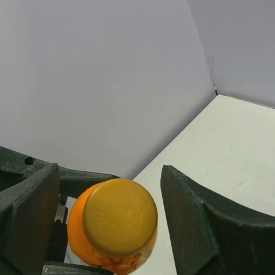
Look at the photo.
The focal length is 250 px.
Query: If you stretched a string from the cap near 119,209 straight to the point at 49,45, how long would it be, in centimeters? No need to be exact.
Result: approx 54cm
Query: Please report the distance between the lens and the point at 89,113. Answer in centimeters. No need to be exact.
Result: About 69cm from the camera.
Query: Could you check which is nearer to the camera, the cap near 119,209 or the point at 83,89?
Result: That would be the cap near 119,209.
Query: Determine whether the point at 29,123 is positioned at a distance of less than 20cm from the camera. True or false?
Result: False
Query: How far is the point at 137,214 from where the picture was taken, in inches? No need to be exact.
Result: It's roughly 5in from the lens.
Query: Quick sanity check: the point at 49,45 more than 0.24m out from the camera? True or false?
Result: True
